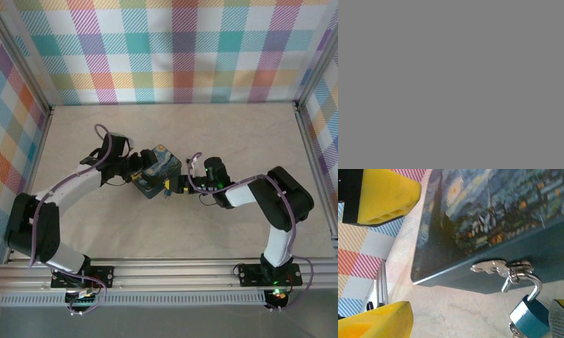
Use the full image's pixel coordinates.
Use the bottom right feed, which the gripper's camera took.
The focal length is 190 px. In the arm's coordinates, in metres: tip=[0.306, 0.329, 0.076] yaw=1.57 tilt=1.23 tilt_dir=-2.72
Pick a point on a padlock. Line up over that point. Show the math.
Padlock: at (529, 319)
Spot straight below the gripper: (538, 320)
Error right in the image ≈ -0.006 m
Error up in the image ≈ 0.001 m
Image right, in the arm's axes = (cos(yaw), sin(yaw)) = (cos(1.57), sin(1.57)) = (0.001, 1.000)
Image up, in the arm's axes = (-sin(yaw), cos(yaw)) = (-1.000, 0.001)
Move = error right * image right + error up * image up = -0.006 * (0.001, 1.000) + 0.001 * (-1.000, 0.001) = (-0.001, -0.006) m
Goal = tip + move = (0.306, 0.329) + (-0.001, -0.006) = (0.305, 0.323) m
Length of the move = sqrt((-0.001)^2 + (-0.006)^2) = 0.006 m
Lined up to begin with (within 0.02 m)? 0.006 < 0.02, so yes
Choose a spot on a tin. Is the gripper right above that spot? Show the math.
Tin: at (529, 184)
Spot straight below the gripper: (538, 320)
Error right in the image ≈ 0.045 m (as if seen from straight overhead; perspective puts the point's pixel left of the landing spot)
Error up in the image ≈ 0.040 m
Image right, in the arm's axes = (cos(yaw), sin(yaw)) = (cos(1.57), sin(1.57)) = (0.001, 1.000)
Image up, in the arm's axes = (-sin(yaw), cos(yaw)) = (-1.000, 0.001)
Move = error right * image right + error up * image up = 0.045 * (0.001, 1.000) + 0.040 * (-1.000, 0.001) = (-0.040, 0.045) m
Goal = tip + move = (0.306, 0.329) + (-0.040, 0.045) = (0.266, 0.374) m
Length of the move = sqrt((-0.040)^2 + 0.045^2) = 0.060 m
Lined up (within 0.02 m)? 0.060 >= 0.02, so no
